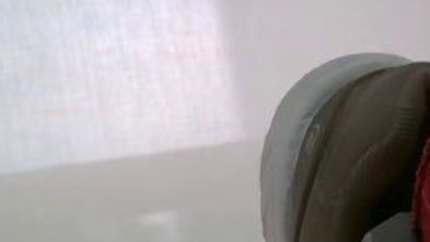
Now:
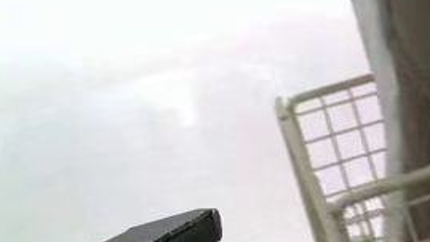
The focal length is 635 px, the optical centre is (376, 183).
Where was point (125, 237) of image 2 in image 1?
on the gripper
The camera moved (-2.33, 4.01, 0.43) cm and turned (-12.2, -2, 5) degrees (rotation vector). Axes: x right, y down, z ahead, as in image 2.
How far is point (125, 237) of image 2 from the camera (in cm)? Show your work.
Match in image 1: it moves with the camera, so can't triangulate
Depth by eye ≈ 8.1 cm
